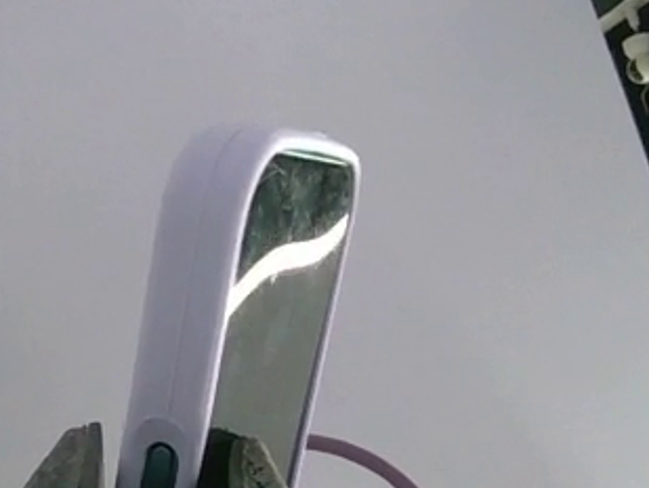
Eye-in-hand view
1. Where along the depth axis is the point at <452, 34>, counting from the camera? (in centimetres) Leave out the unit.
96.7
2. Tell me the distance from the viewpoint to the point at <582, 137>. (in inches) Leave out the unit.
38.3
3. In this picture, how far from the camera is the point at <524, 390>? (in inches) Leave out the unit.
36.2
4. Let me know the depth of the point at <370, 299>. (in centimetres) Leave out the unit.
90.5
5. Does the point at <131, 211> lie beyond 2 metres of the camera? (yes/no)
no
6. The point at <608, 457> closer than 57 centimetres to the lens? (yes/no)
no
